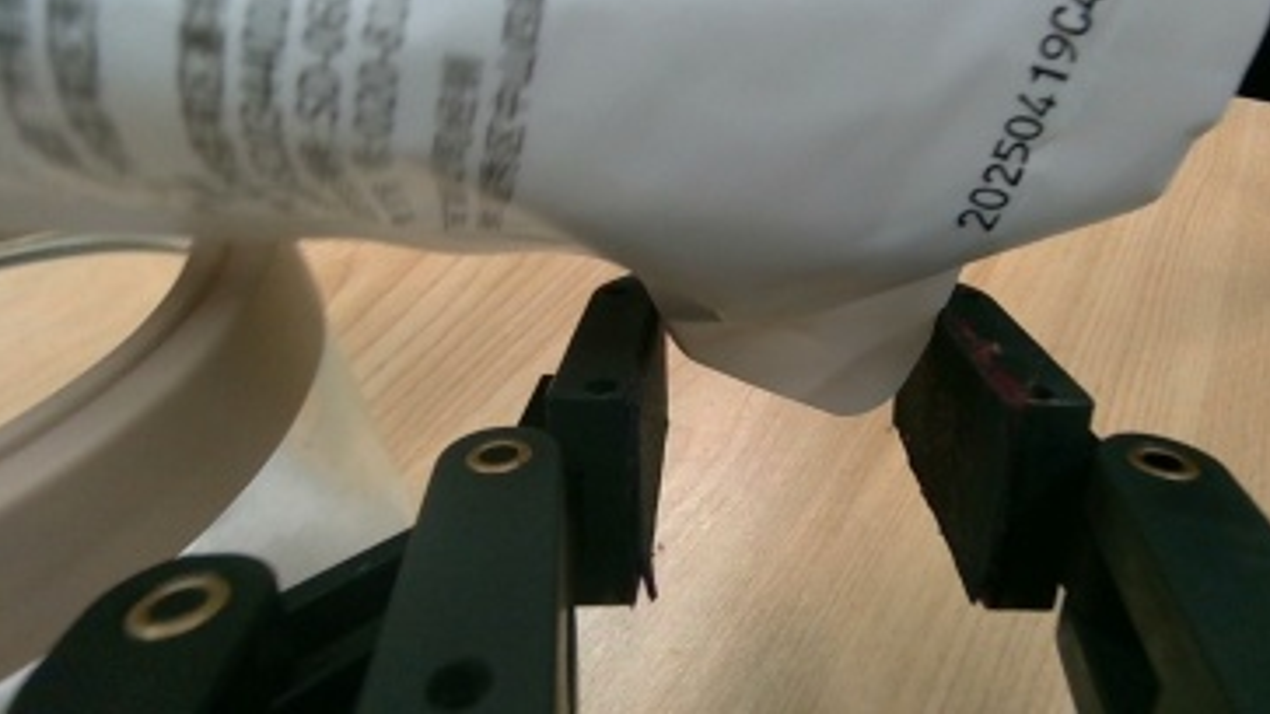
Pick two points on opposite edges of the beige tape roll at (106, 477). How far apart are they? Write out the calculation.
Real size ~ 1.7 cm
Edge pixels: (59, 391), (191, 536)
Apparent size = sqrt((191 - 59)**2 + (536 - 391)**2) = 196 px
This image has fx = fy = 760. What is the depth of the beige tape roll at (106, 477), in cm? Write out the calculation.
Depth = focal length * real size / apparent size = 760 * 1.7 / 196 = 6.6 cm
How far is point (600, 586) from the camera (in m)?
0.075
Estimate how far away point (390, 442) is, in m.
0.180
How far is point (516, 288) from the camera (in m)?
0.226
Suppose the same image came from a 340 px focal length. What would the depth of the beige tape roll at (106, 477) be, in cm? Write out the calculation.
Depth = focal length * real size / apparent size = 340 * 1.7 / 196 = 2.9 cm
